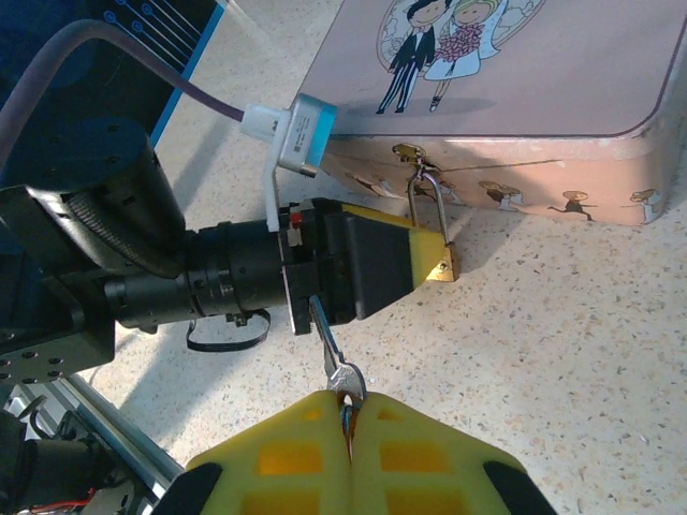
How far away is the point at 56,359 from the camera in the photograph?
22.8 centimetres

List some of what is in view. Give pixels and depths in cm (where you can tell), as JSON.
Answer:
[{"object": "key", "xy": [335, 359]}, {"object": "pink tin", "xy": [515, 97], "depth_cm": 20.8}]

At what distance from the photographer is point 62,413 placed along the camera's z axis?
0.526 meters

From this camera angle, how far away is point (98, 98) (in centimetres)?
67.7

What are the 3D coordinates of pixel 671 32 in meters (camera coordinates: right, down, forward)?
(0.137, -0.096, 0.175)

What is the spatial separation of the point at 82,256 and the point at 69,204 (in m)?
0.041

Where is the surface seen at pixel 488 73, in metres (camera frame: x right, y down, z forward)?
(0.077, -0.101, 0.224)

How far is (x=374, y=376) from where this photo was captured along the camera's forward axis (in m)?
0.291

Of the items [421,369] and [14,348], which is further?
[421,369]

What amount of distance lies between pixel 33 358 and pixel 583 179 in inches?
11.69

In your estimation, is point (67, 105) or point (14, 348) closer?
point (14, 348)

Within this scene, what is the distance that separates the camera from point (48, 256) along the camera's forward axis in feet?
0.640

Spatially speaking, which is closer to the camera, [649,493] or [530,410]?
[649,493]

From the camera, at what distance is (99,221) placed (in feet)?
0.577

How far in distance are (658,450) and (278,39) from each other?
60.2 centimetres

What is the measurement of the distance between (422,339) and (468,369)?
0.122ft

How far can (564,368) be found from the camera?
22.6 centimetres

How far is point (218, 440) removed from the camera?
353 millimetres
